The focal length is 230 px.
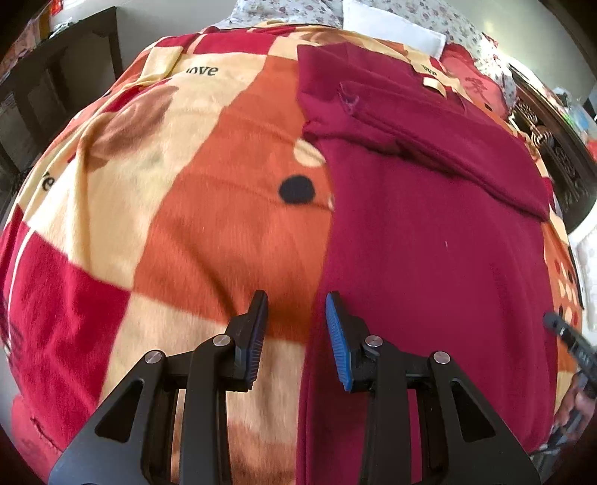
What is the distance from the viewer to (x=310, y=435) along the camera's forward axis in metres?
0.10

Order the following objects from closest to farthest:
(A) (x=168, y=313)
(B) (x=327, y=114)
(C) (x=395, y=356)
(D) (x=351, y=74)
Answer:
(C) (x=395, y=356), (A) (x=168, y=313), (B) (x=327, y=114), (D) (x=351, y=74)

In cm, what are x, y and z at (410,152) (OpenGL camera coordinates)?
(11.3, 9.0, -19.3)

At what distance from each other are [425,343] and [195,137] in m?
0.24

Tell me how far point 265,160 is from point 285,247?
7.8 centimetres

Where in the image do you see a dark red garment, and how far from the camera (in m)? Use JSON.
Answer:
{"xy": [428, 243], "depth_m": 0.159}

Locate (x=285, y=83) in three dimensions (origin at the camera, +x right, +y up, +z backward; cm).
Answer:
(-1.1, 19.1, -22.5)

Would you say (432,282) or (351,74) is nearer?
(432,282)

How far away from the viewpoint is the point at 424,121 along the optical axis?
20.6cm

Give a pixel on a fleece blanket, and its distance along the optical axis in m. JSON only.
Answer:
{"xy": [205, 223], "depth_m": 0.144}

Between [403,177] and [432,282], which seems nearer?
[432,282]

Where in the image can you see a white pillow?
(392, 26)

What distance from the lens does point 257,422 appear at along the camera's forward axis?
0.332ft

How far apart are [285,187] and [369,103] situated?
13.3cm

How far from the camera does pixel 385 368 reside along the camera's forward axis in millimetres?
64

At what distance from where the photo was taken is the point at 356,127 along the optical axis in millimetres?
181

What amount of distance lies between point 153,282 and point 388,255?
153 millimetres

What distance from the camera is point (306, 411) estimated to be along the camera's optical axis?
0.10m

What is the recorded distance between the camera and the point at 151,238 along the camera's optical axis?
0.13 meters

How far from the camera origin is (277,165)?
18.0 centimetres
